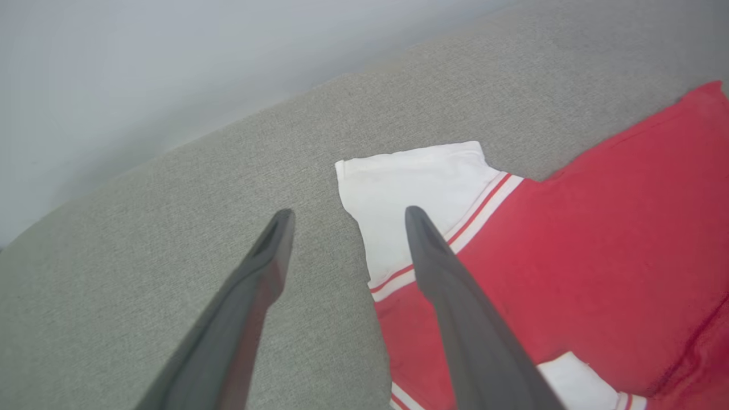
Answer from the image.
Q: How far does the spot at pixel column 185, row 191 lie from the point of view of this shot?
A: 28.4 cm
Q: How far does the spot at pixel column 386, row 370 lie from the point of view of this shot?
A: 21.1 cm
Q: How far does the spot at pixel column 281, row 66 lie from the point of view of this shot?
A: 44.5 cm
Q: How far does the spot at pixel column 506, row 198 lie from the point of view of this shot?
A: 25.4 cm
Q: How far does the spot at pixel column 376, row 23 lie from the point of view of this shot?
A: 44.9 cm
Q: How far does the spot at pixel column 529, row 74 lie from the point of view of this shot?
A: 31.1 cm
